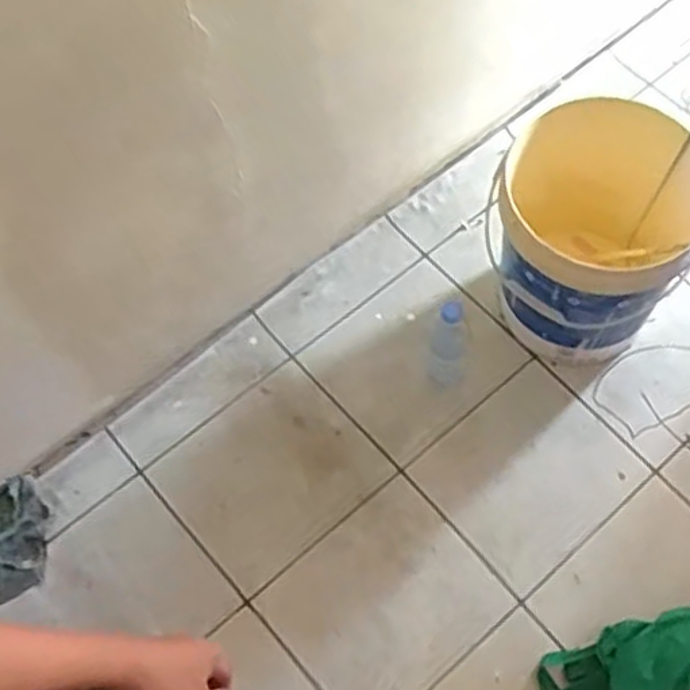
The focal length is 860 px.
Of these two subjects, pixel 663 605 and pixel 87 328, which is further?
pixel 87 328

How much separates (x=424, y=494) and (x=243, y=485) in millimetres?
311

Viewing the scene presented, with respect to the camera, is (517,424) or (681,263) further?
(517,424)

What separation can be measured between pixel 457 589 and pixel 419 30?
91.6 centimetres

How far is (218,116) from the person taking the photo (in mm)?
1194

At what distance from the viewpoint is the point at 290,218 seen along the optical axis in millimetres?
1500

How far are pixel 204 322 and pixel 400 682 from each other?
0.68 meters

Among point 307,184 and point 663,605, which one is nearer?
point 663,605

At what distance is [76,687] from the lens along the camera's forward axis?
58.4 centimetres

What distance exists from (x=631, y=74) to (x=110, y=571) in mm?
1445

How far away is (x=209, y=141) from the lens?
1230mm

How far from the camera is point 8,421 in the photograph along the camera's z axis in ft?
5.01

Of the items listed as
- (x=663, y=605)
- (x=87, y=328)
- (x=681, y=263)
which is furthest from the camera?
(x=87, y=328)

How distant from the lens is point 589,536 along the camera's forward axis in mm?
1381

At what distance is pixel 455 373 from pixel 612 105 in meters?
0.53

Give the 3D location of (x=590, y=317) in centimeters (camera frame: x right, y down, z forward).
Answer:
(38.5, -4.1, 130.0)

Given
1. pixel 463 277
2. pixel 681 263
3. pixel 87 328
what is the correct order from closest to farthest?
pixel 681 263 → pixel 87 328 → pixel 463 277

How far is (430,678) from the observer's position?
51.89 inches

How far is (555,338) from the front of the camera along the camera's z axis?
1447mm

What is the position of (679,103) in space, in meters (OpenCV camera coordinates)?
(0.712, -0.513, 1.750)

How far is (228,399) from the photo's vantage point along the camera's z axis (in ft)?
5.15

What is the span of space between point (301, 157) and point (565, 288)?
1.573 ft

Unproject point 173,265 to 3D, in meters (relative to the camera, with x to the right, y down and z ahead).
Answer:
(-0.267, -0.126, 1.410)
